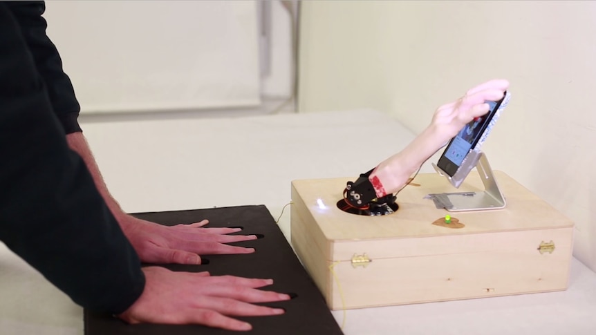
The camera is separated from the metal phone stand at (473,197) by 135 centimetres.
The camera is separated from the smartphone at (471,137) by 128 centimetres.
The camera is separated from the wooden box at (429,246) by 123 centimetres.
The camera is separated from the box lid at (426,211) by 130 centimetres.
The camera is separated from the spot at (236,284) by 122 centimetres.
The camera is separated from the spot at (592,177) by 142 centimetres.
